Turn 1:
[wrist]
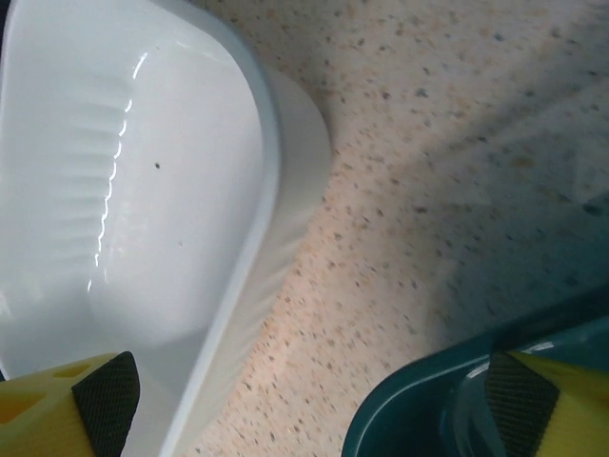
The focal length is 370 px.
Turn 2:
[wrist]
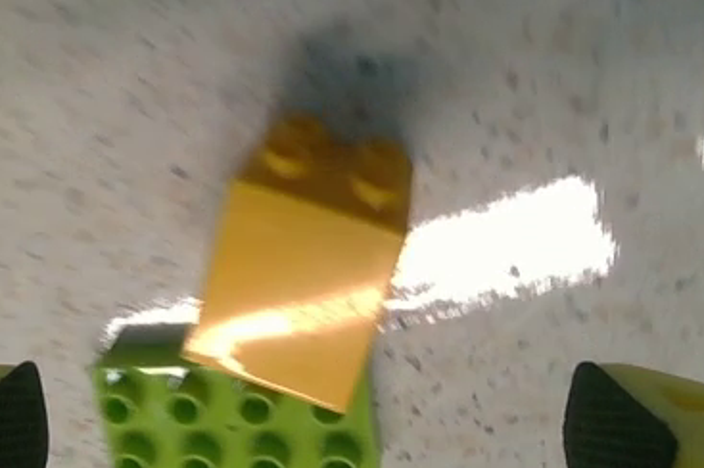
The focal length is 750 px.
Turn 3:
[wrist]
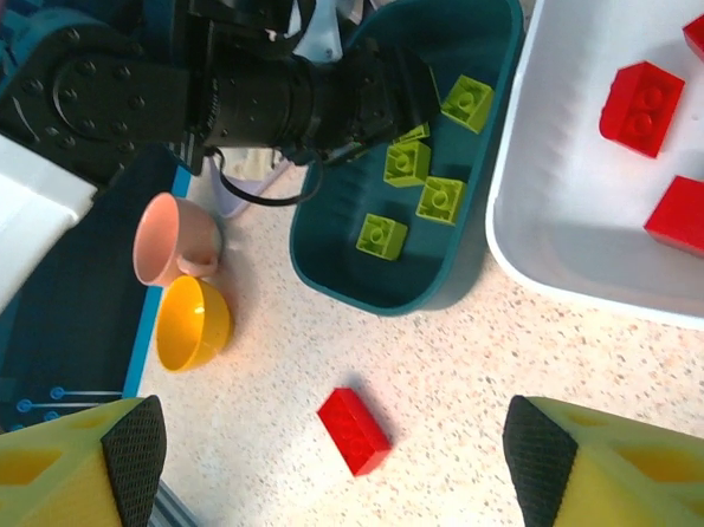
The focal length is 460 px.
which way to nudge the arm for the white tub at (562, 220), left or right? Right.
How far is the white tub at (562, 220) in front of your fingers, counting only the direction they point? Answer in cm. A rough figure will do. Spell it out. Twenty-two centimetres.
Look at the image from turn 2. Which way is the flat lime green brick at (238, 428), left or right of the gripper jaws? Left.
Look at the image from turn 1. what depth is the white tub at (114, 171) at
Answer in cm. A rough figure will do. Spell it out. Twenty-five centimetres.
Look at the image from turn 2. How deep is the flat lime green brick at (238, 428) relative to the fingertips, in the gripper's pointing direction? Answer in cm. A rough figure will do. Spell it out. Five centimetres.
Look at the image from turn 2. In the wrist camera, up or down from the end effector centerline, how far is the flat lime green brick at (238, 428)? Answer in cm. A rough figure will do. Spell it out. Down: six centimetres.
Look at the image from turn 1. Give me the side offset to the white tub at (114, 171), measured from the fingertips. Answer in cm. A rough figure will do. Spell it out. Left: thirteen centimetres.
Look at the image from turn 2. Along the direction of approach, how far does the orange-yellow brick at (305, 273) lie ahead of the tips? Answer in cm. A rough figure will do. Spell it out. Four centimetres.
